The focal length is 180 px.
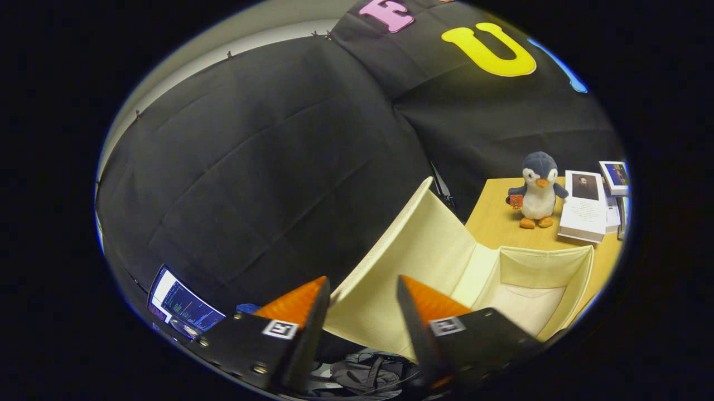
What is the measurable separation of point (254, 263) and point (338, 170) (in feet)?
1.59

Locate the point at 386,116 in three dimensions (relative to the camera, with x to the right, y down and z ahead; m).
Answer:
(0.105, -0.475, 0.733)

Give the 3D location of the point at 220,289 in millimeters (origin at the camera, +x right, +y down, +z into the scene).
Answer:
(-518, 342, 442)

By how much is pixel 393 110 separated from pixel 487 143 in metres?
0.47

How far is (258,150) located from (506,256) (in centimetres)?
70.8

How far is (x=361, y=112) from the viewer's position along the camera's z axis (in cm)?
66.5

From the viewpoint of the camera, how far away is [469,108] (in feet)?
1.80

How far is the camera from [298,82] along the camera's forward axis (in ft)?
1.64

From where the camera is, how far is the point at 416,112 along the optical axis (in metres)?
0.75

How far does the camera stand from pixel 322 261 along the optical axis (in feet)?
2.12

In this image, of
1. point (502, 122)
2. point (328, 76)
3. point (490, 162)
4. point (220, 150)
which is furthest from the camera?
point (490, 162)

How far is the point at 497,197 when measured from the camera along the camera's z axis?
22.39 inches

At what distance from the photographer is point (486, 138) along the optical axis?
60.3cm

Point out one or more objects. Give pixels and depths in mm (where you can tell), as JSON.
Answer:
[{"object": "plush penguin", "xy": [537, 191]}, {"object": "lit monitor", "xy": [181, 303]}, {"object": "wooden table", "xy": [493, 223], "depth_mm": 496}, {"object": "cream fabric storage box", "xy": [580, 273]}]

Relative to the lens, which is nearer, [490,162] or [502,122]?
[502,122]

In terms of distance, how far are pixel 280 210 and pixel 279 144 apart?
9.73 inches

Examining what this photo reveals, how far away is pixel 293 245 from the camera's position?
23.06 inches

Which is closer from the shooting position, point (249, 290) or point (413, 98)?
point (249, 290)
